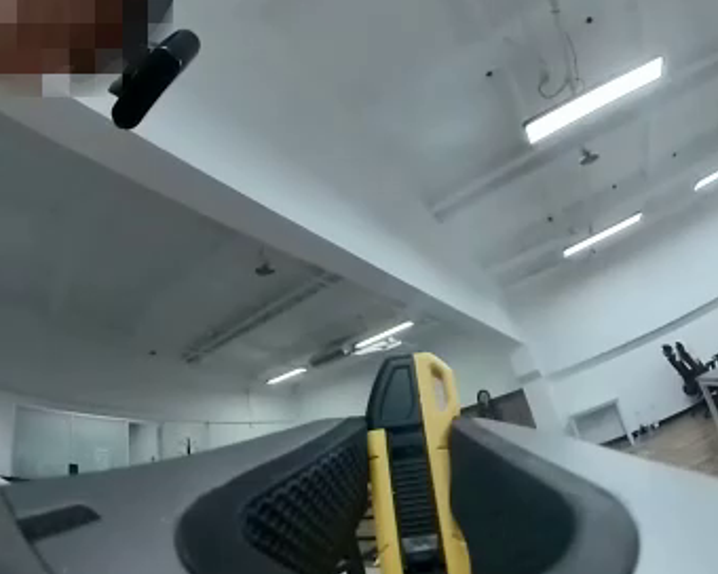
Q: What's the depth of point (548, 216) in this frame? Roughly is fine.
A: Approximately 4.2 meters.
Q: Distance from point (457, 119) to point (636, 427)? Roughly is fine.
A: Estimated: 5.5 meters.
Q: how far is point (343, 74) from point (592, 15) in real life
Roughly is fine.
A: roughly 2.3 meters
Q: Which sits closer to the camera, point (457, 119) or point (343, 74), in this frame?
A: Point (343, 74) is in front.
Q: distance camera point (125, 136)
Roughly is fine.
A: Close to 0.9 meters.
